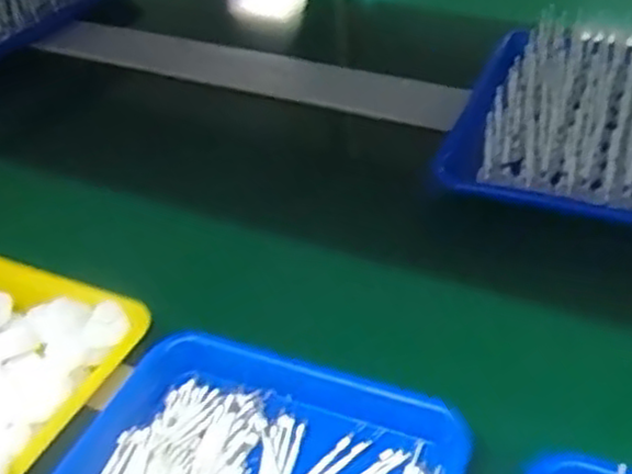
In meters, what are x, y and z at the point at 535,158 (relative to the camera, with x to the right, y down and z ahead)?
(0.211, -0.075, 0.684)

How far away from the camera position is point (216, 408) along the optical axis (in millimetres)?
535

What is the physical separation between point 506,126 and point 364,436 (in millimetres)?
351

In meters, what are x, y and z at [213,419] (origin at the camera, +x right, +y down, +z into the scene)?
(-0.069, 0.125, 0.532)

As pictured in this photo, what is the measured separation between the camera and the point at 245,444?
0.523 metres

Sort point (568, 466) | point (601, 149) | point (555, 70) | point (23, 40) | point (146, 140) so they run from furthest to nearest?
point (146, 140) > point (23, 40) > point (555, 70) > point (601, 149) > point (568, 466)

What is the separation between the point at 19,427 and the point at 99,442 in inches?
2.09

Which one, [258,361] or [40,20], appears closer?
[258,361]

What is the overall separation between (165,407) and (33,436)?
0.279 feet

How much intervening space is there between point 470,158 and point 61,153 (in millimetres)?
651

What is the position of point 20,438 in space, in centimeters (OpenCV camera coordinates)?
(-19.5, 13.2, 53.0)

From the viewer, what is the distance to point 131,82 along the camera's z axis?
3.195 ft

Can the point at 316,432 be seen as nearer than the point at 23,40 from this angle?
Yes

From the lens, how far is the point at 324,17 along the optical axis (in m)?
1.411

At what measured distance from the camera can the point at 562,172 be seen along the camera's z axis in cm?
68.0

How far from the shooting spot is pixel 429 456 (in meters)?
0.500

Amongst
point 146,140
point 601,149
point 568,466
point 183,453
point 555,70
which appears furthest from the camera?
point 146,140

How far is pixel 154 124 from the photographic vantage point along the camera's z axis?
1051 mm

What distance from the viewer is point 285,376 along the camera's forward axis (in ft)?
1.818

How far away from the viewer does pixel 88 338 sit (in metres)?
0.582

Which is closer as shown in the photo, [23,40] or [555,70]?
[555,70]

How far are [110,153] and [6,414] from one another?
62.6cm

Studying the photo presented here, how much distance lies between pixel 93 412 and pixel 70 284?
0.127m
